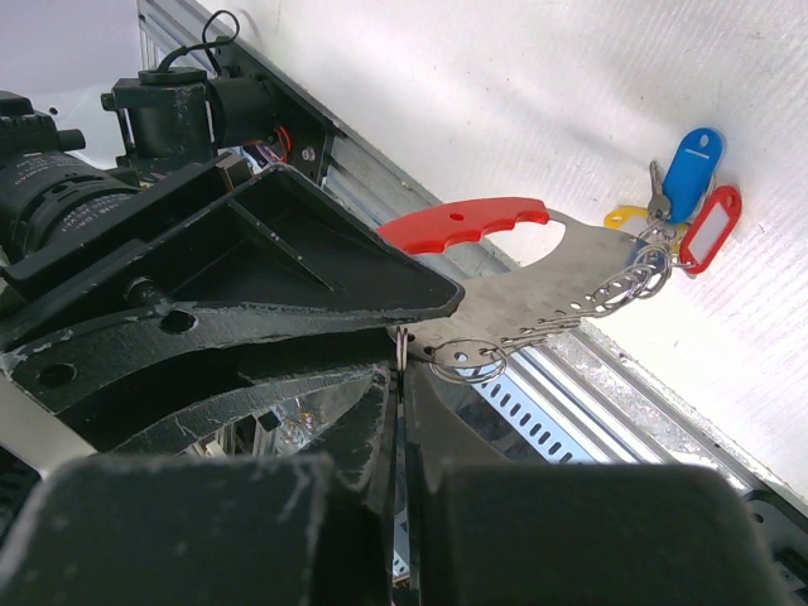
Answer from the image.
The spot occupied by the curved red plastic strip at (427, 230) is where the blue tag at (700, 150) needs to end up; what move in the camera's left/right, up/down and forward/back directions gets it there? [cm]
13.5 cm left, 4.6 cm down, 4.0 cm back
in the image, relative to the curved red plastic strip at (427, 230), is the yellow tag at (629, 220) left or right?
right
